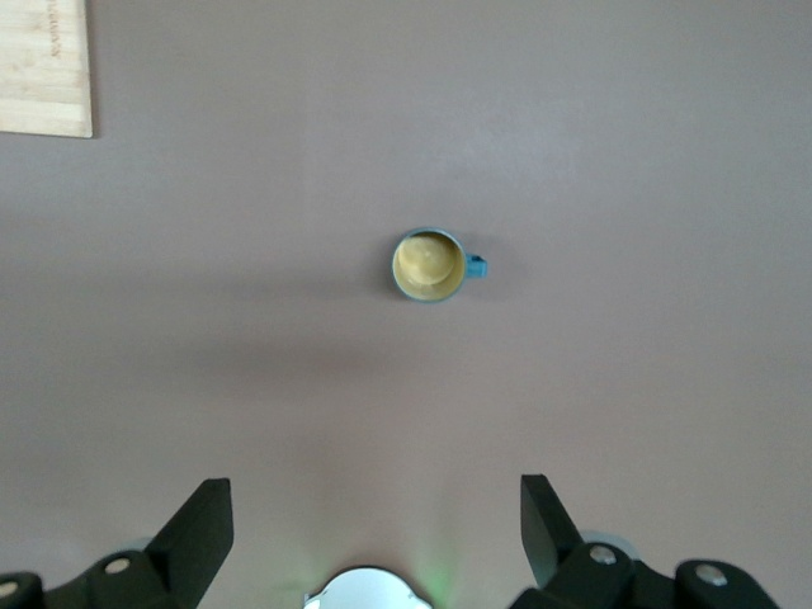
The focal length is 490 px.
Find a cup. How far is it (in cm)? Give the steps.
Location: (433, 265)
Edges: (400, 243), (458, 288)
Span in the image = √((458 − 400)² + (288 − 243)²) = 73 px
Physical span ≈ 9.2 cm
Distance from the camera = focal length × physical span / span in the image = 490 × 9.2 / 73 = 61.8 cm
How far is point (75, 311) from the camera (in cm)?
64.7
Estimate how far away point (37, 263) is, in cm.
63.4
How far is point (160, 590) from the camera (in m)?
0.097
